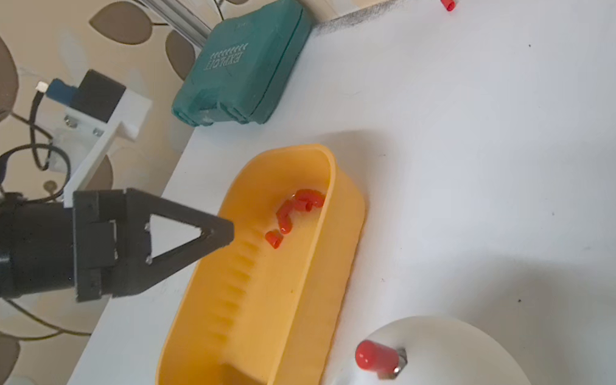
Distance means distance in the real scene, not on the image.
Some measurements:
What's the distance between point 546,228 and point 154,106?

73.4 centimetres

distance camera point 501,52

36.7 centimetres

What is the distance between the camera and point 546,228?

27.1 centimetres

